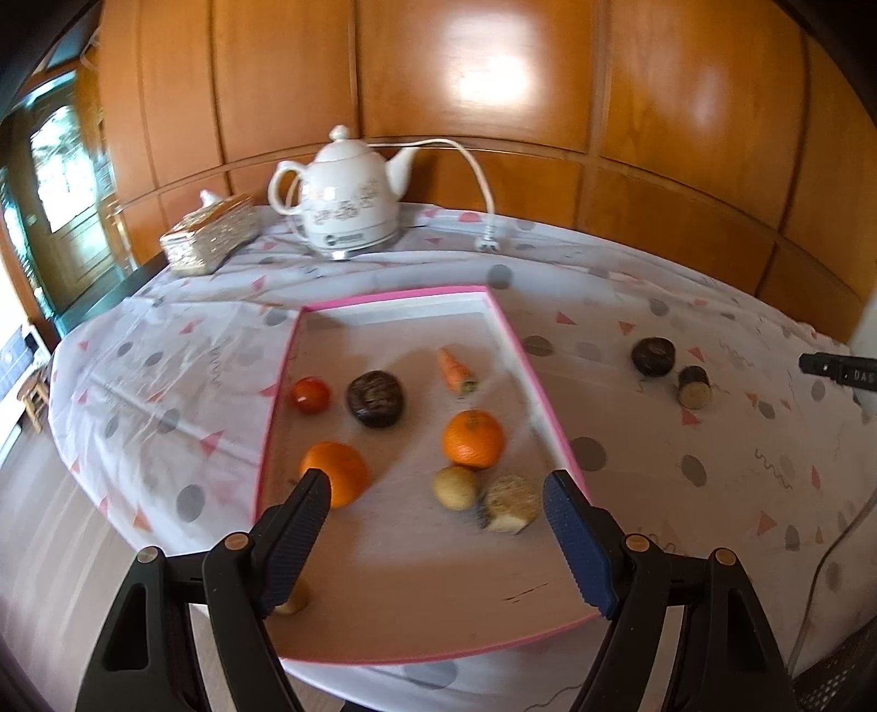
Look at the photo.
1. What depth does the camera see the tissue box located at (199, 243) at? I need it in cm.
Its depth is about 43.0 centimetres.
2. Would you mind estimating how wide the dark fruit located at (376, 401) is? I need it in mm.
Just about 41 millimetres.
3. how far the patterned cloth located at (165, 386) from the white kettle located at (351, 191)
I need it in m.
They're about 0.338 metres apart.
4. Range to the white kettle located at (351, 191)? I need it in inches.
Around 15.5 inches.
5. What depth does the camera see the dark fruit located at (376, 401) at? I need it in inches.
Maybe 9.1 inches.
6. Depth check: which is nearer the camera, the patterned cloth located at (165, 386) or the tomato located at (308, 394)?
I'd say the tomato.
